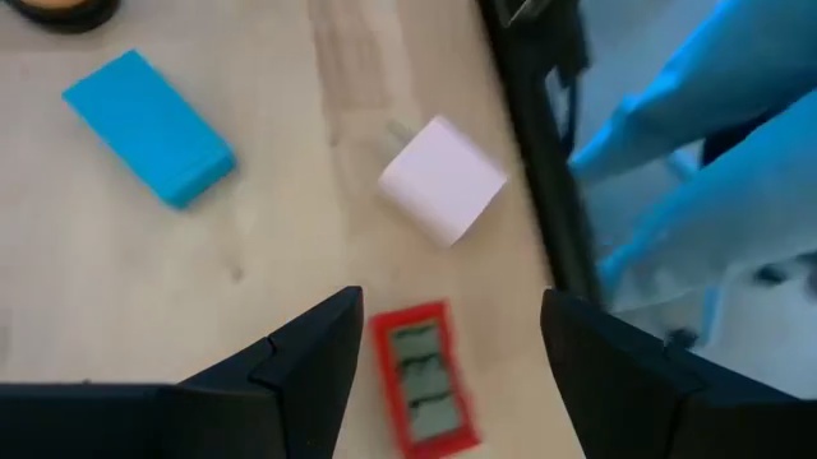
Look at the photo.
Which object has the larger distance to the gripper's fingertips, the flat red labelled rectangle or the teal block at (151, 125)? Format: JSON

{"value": "teal block"}

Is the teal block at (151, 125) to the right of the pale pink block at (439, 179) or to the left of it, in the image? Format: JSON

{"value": "left"}

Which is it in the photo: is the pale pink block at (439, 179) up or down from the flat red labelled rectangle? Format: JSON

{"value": "up"}

